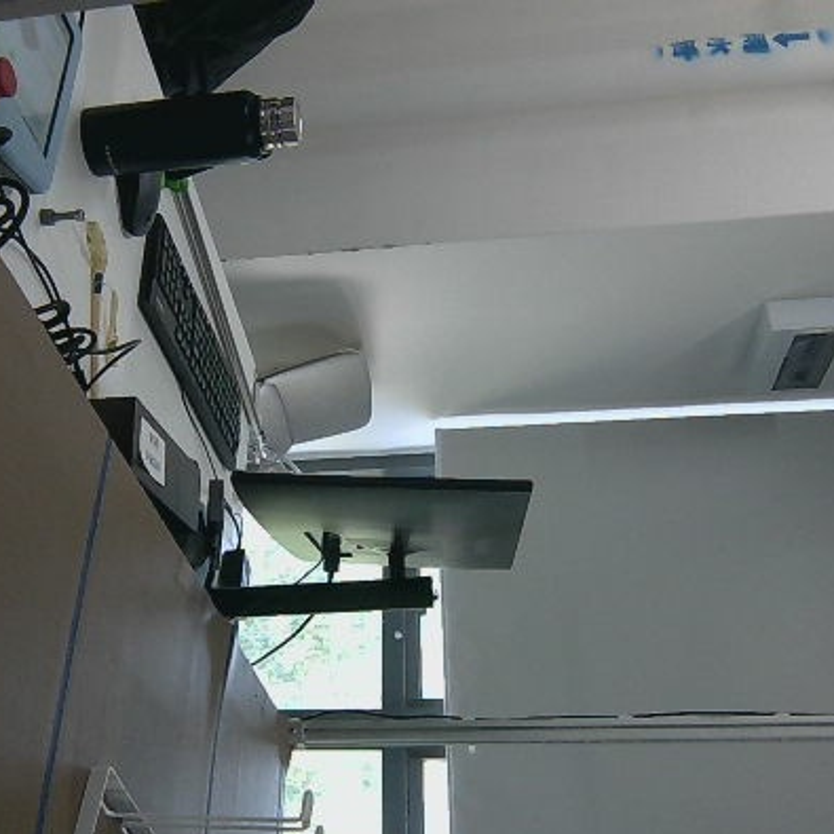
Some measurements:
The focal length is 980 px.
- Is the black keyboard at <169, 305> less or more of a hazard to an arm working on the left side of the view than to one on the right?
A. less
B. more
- B.
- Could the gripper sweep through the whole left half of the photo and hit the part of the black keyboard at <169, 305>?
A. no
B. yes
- B.
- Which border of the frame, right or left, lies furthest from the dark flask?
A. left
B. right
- B.
